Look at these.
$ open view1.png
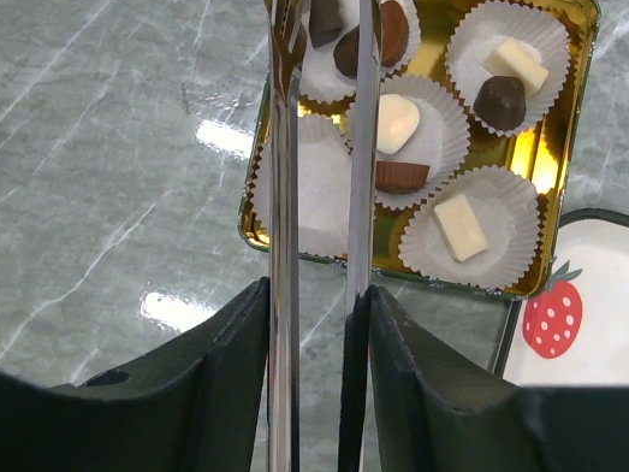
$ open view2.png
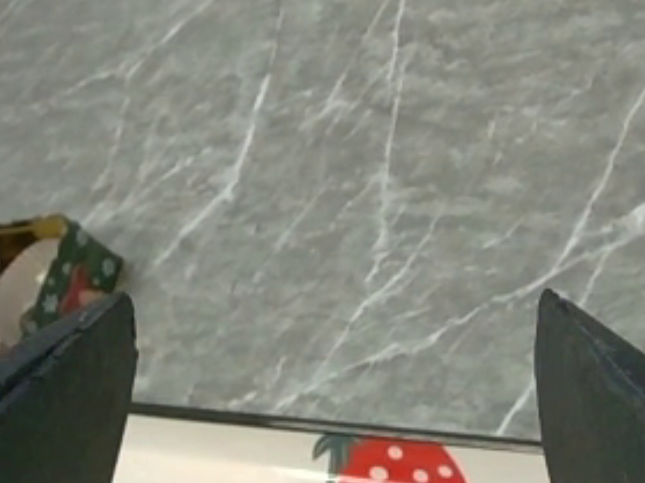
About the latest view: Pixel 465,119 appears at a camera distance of 51.8 centimeters.
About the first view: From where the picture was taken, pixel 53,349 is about 30.3 centimeters away.
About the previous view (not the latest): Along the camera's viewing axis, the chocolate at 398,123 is 27.6 centimeters out.
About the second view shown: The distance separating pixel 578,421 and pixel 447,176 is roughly 39.4 centimeters.
